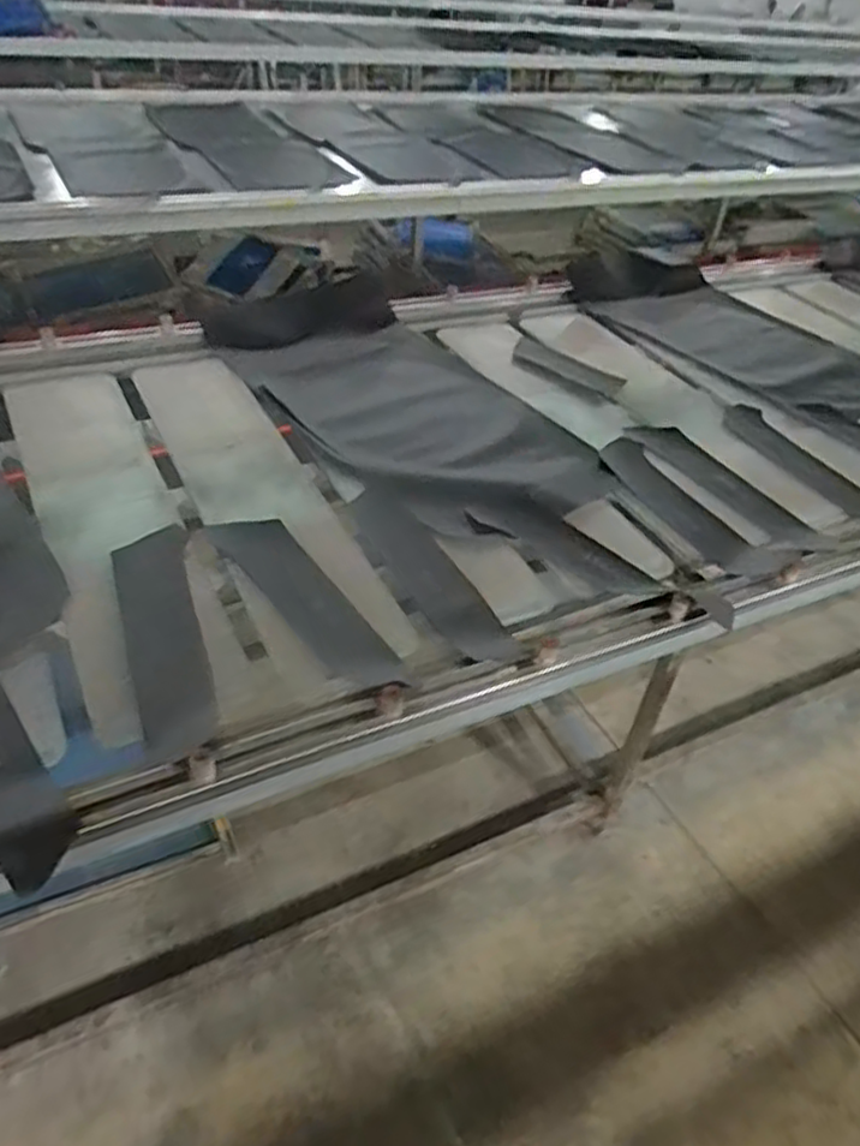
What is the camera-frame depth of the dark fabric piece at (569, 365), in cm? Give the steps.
Edges: (514, 347), (618, 393)
Actual size across the line of sight ~ 24.5 cm
Size in pixels = sqrt((618 - 514)**2 + (393 - 347)**2) = 114 px
Focal length ~ 810 px
Distance = focal length * actual size / size in pixels = 810 * 24.5 / 114 = 174.1 cm
